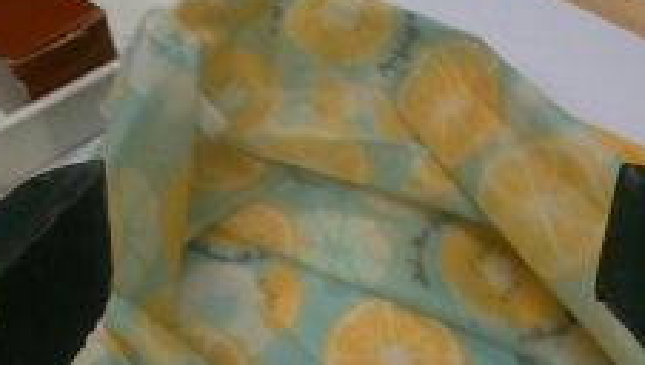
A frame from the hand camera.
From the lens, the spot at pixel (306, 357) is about 230 millimetres away.
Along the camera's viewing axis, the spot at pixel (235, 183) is 271 millimetres out.
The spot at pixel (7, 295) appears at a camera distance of 65 millimetres.
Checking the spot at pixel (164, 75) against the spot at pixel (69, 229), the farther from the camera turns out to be the spot at pixel (164, 75).
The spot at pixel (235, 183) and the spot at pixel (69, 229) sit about 192 millimetres from each other.
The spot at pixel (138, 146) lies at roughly 190 millimetres from the camera.
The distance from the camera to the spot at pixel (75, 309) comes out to 81 millimetres.
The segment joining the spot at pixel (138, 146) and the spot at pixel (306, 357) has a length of 100 millimetres.
